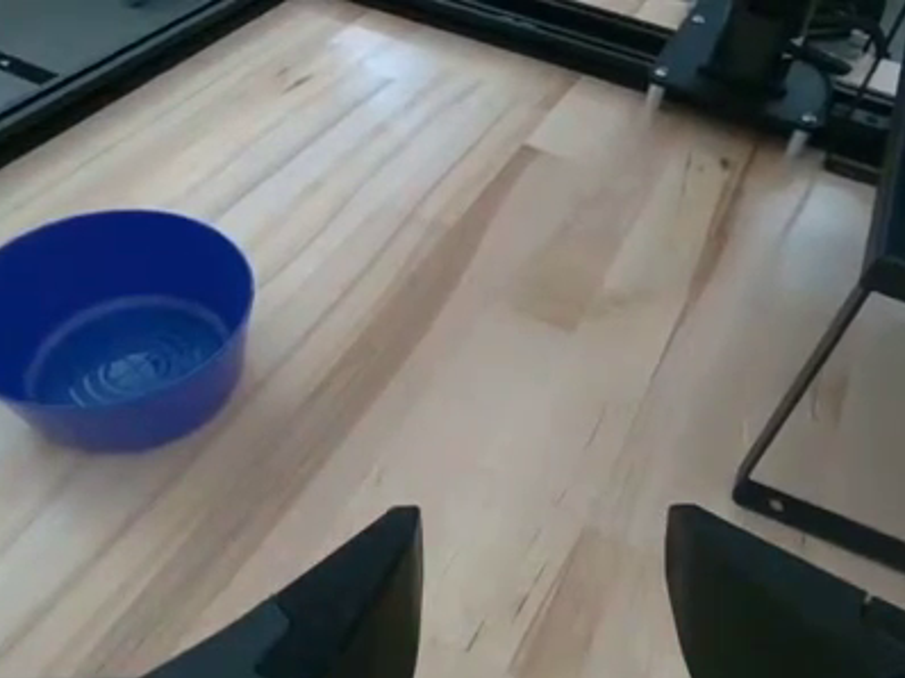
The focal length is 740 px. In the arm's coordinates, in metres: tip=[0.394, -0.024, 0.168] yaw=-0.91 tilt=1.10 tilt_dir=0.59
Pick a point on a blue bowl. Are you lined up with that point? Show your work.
Blue bowl: at (101, 310)
Where the gripper would land if lowered straight down: below the picture
Gap right in the picture ≈ -0.177 m
Gap up in the picture ≈ 0.219 m
Picture right, in the arm's axes = (cos(yaw), sin(yaw)) = (cos(-0.91), sin(-0.91)) = (0.614, -0.790)
Picture up, in the arm's axes = (-sin(yaw), cos(yaw)) = (0.790, 0.614)
Move = gap right · picture right + gap up · picture up = -0.177 · (0.614, -0.790) + 0.219 · (0.790, 0.614) = (0.064, 0.274) m
Goal = tip + move = (0.394, -0.024) + (0.064, 0.274) = (0.458, 0.250) m
Distance to move = √(0.064² + 0.274²) = 0.281 m
Lined up (within 0.02 m)? 0.281 ≥ 0.02, so no
